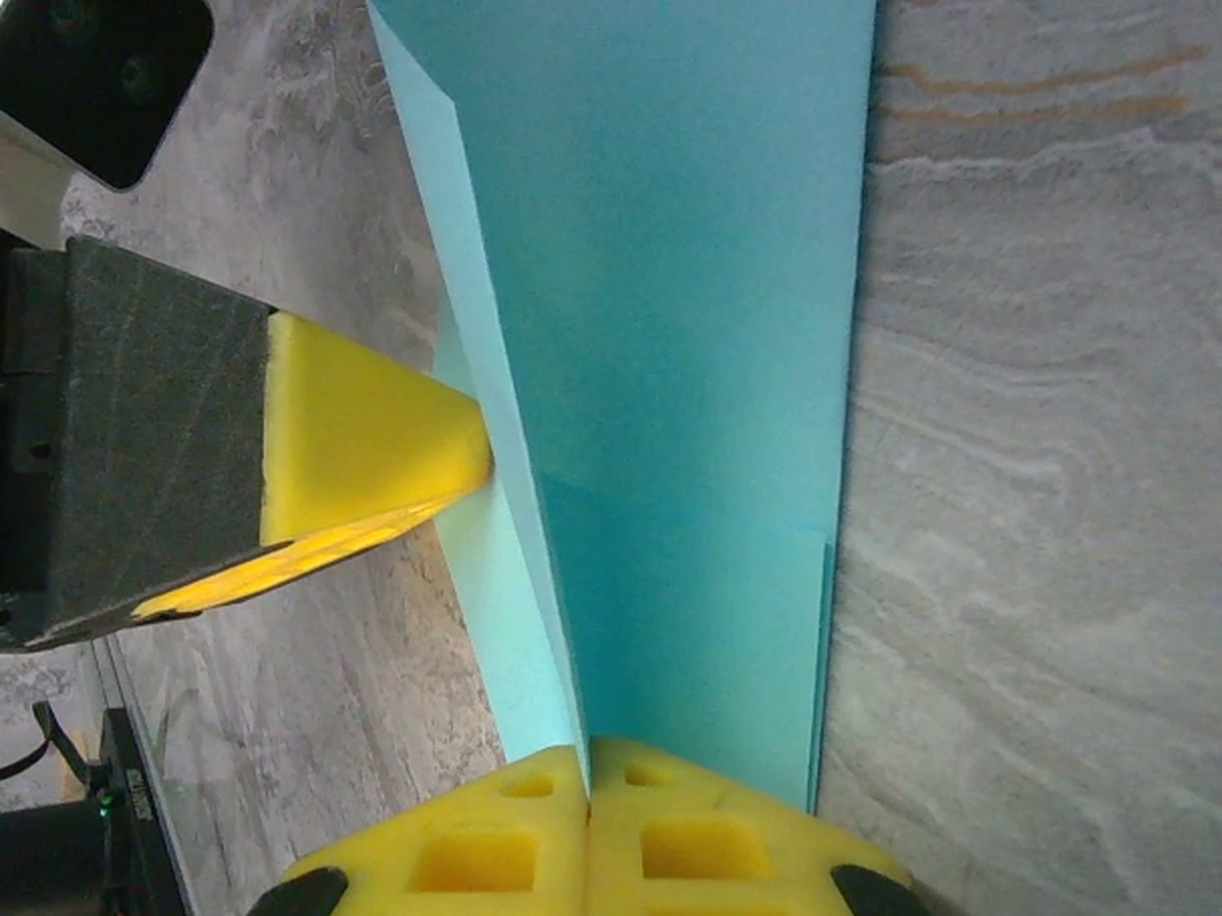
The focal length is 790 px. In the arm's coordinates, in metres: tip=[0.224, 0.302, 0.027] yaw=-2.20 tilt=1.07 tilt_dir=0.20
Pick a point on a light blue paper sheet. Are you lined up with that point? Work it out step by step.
Light blue paper sheet: pixel (639, 170)
Spot straight below the gripper: (661, 771)
Error right in the picture ≈ 0.010 m (as if seen from straight overhead; perspective puts the point's pixel left of the landing spot)
Error up in the picture ≈ 0.076 m
Picture right, in the arm's axes = (cos(yaw), sin(yaw)) = (cos(-2.20), sin(-2.20)) = (-0.589, -0.808)
Picture up, in the arm's axes = (-sin(yaw), cos(yaw)) = (0.808, -0.589)
Move = error right × picture right + error up × picture up = 0.010 × (-0.589, -0.808) + 0.076 × (0.808, -0.589) = (0.056, -0.053) m
New position = tip + move = (0.224, 0.302) + (0.056, -0.053) = (0.280, 0.249) m
Distance to move = √(0.056² + (-0.053)²) = 0.077 m
Lined up (within 0.02 m)? 0.077 ≥ 0.02, so no
